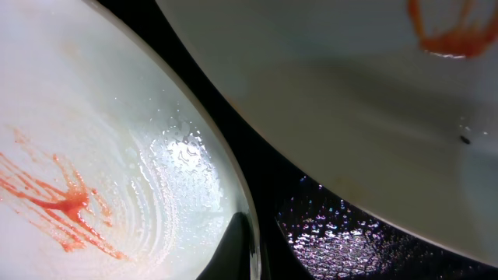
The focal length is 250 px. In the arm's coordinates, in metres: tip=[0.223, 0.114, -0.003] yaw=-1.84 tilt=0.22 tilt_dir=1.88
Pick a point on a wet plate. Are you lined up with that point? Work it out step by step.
Wet plate: at (123, 190)
Going straight down, the gripper lands at: (247, 224)
Offset right in the picture ≈ -0.053 m
Offset up in the picture ≈ 0.007 m
Picture right, in the arm's axes = (cos(yaw), sin(yaw)) = (cos(-1.84), sin(-1.84)) = (-0.266, -0.964)
Picture up, in the arm's axes = (-sin(yaw), cos(yaw)) = (0.964, -0.266)
Move = offset right × picture right + offset up × picture up = -0.053 × (-0.266, -0.964) + 0.007 × (0.964, -0.266) = (0.021, 0.049) m
Target = tip + move = (0.223, 0.114) + (0.021, 0.049) = (0.244, 0.163) m
Length of the move = √(0.021² + 0.049²) = 0.053 m
Lined up (within 0.02 m)? 0.053 ≥ 0.02, so no
